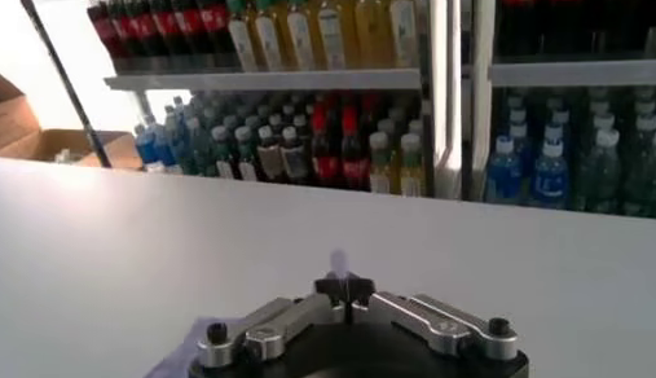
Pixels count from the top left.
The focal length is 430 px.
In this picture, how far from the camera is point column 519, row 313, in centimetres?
23 cm
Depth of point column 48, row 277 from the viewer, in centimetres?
33 cm
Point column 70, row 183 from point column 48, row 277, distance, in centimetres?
17 cm
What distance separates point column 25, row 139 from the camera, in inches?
95 in
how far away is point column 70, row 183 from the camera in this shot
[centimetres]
47 cm
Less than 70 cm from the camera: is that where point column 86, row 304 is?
yes
